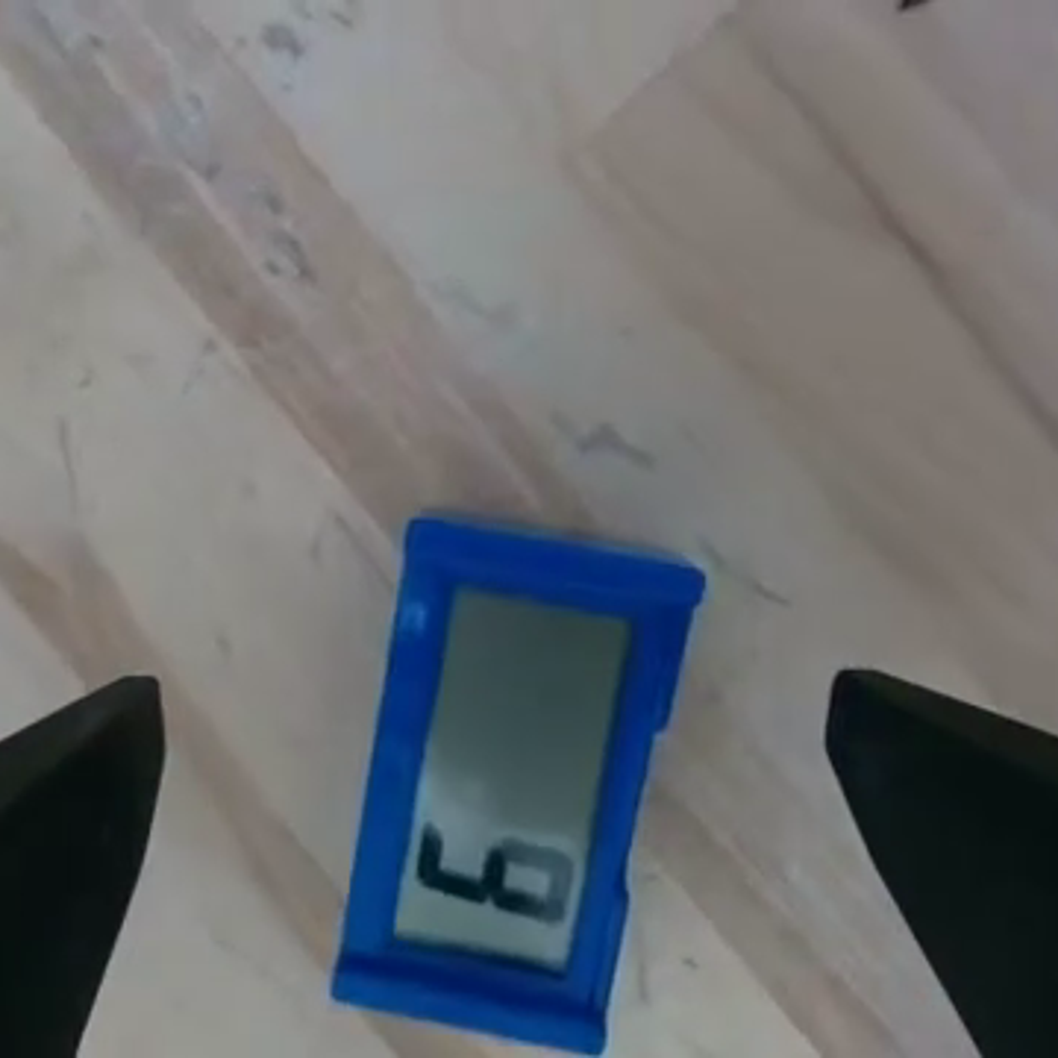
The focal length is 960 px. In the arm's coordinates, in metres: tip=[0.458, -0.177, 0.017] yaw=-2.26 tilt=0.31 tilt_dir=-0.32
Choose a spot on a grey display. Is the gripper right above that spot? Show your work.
Grey display: pixel (492, 894)
Spot straight below the gripper: (493, 695)
Error right in the picture ≈ 0.000 m
Error up in the picture ≈ -0.025 m
Picture right, in the arm's axes = (cos(yaw), sin(yaw)) = (cos(-2.26), sin(-2.26)) = (-0.636, -0.772)
Picture up, in the arm's axes = (-sin(yaw), cos(yaw)) = (0.772, -0.636)
Move = error right * picture right + error up * picture up = 0.000 * (-0.636, -0.772) + (-0.025) * (0.772, -0.636) = (-0.019, 0.016) m
Goal = tip + move = (0.458, -0.177) + (-0.019, 0.016) = (0.439, -0.161) m
Length of the move = sqrt((-0.019)^2 + 0.016^2) = 0.025 m
Lined up (within 0.02 m)? 0.025 >= 0.02, so no
